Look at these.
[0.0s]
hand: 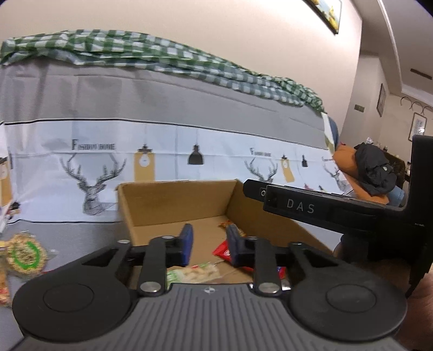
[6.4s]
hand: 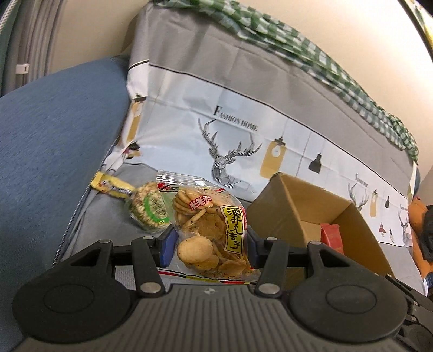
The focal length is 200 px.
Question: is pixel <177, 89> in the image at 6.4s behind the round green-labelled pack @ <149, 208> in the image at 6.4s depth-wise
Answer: yep

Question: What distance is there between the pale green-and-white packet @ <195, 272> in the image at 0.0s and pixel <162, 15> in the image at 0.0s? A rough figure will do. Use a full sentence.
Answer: The distance separating the pale green-and-white packet @ <195, 272> in the image at 0.0s and pixel <162, 15> in the image at 0.0s is roughly 86 cm.

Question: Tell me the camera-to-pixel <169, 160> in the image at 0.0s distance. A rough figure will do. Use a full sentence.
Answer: Pixel <169, 160> in the image at 0.0s appears at a camera distance of 60 cm.

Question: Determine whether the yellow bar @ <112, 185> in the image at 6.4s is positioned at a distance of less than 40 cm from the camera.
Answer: yep

